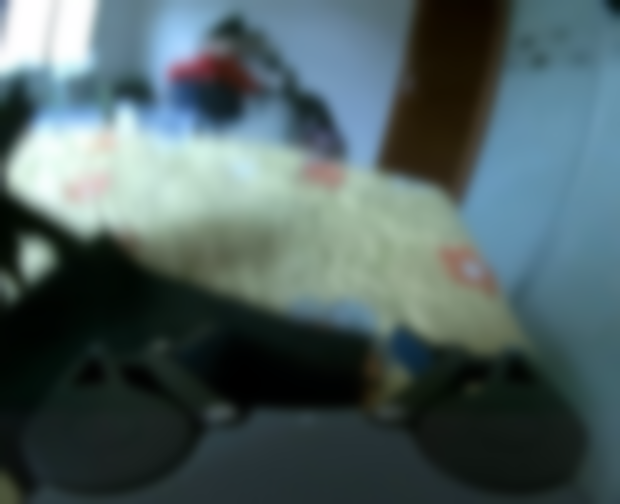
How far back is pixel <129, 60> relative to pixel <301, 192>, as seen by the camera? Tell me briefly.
By about 59.7in.
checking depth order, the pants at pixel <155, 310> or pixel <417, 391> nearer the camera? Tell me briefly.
It looks like pixel <417, 391> is nearer.
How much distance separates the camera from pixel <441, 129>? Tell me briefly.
I'd say 77.5in.
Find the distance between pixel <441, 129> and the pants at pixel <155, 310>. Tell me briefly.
About 95.0in apart.
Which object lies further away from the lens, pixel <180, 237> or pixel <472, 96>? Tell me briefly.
Pixel <472, 96> is farther.
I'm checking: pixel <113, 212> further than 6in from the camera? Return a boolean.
true
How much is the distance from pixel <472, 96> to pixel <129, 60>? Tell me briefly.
approx 125.9in
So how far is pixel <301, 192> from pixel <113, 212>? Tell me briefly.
Roughly 10.9in in a straight line.
